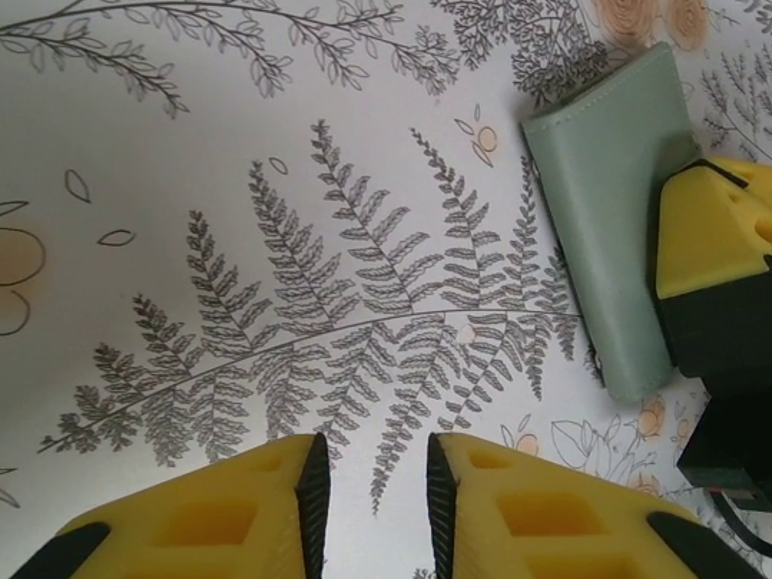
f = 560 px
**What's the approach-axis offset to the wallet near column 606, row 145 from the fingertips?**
10.1 cm more.

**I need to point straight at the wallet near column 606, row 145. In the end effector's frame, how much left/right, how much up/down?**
Go 7.2 cm right and 2.6 cm up.

